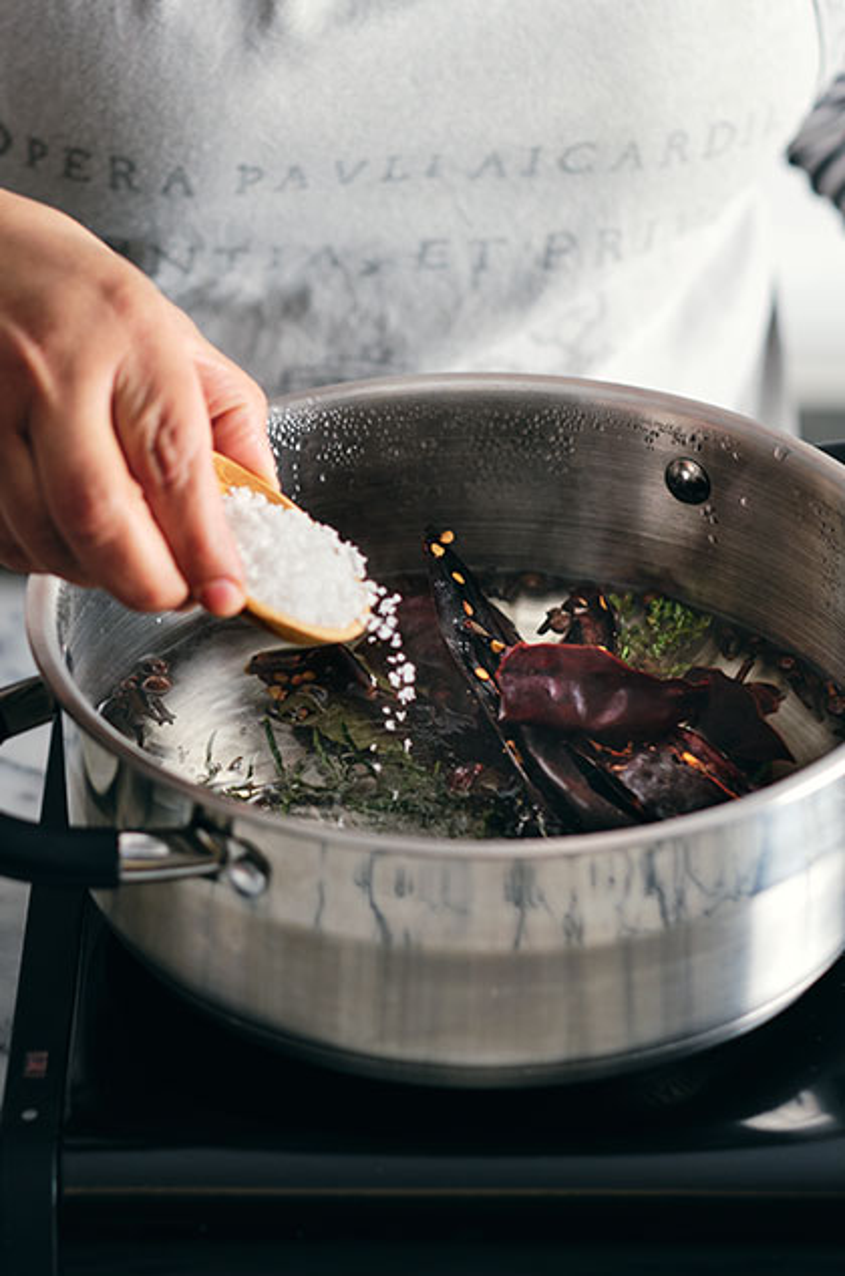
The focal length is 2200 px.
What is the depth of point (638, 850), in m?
0.521
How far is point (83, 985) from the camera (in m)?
0.612
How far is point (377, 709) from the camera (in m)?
0.691
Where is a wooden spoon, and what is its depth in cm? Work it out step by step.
Position in the image: (260, 608)
Endpoints: (218, 453), (314, 645)
Size in pixels = √((314 − 218)² + (645 − 453)²) = 215 px
True size ≈ 6.0 cm
Distance from the camera = focal length × true size / size in pixels = 2200 × 6.0 / 215 = 61.4 cm
